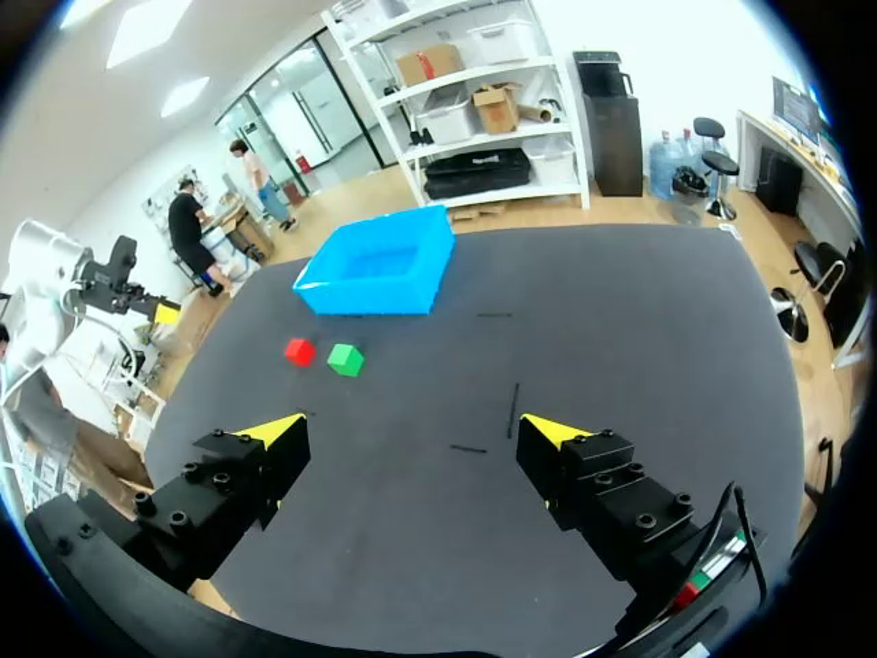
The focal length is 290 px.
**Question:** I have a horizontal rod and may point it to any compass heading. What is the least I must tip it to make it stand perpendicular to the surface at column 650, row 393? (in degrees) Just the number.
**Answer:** 90

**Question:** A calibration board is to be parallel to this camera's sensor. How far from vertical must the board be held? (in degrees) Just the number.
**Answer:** 47

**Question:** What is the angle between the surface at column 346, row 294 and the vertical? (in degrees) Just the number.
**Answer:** 3

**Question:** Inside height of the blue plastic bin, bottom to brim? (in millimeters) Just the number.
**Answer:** 71

